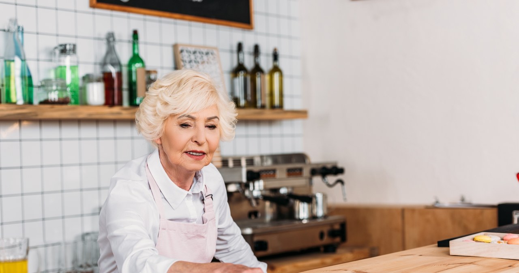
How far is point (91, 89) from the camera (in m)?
2.670
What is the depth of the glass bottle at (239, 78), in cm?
329.3
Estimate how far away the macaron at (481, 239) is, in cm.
172.6
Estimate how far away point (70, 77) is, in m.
2.617
